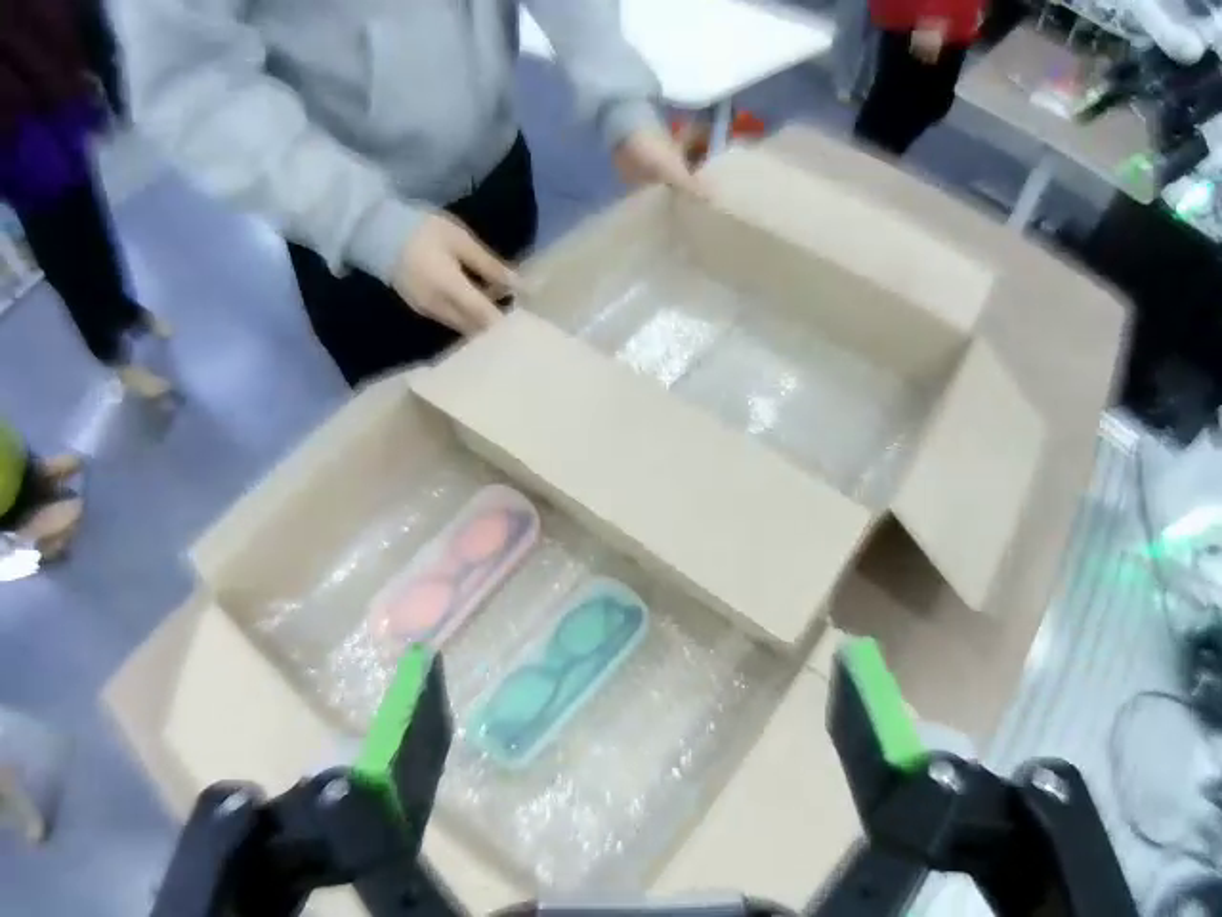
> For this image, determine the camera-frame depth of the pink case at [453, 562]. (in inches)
approx. 22.1 in
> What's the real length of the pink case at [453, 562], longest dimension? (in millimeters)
approx. 169 mm
